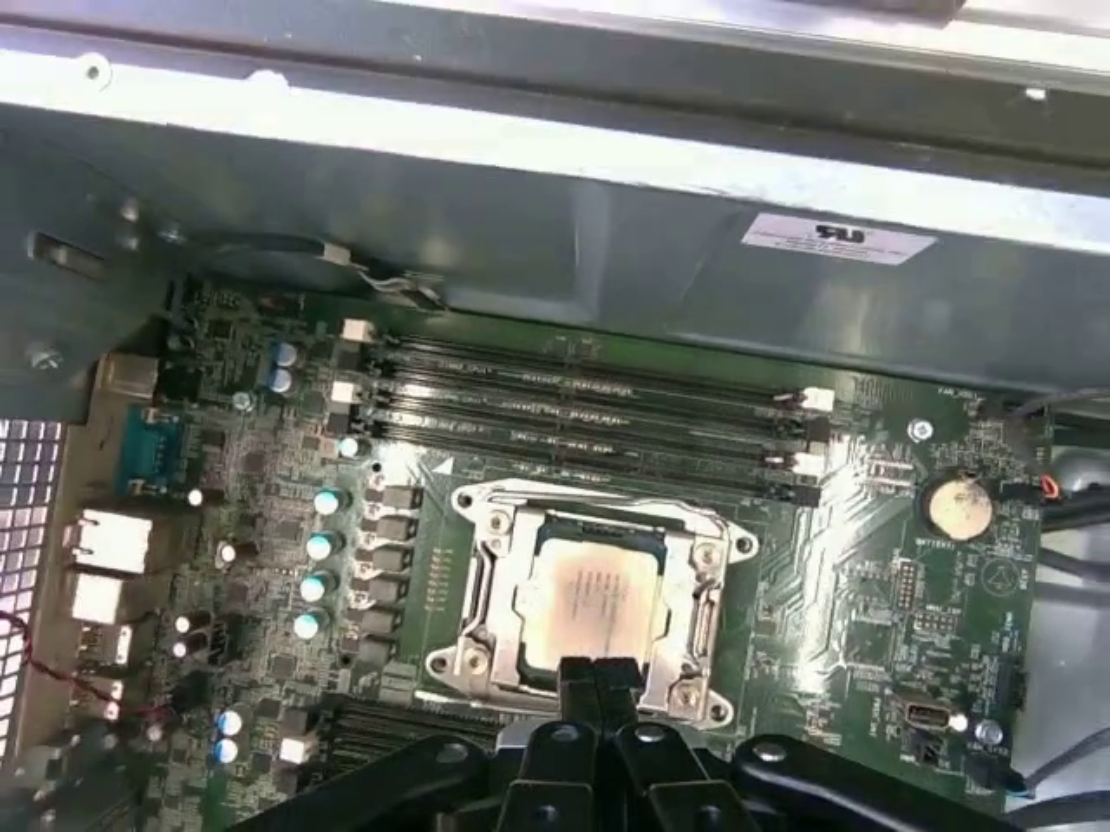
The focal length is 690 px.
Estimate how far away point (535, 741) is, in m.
0.111
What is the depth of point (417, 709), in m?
0.232
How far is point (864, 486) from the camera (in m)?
0.230
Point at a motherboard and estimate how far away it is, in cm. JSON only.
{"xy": [441, 503], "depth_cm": 23.6}
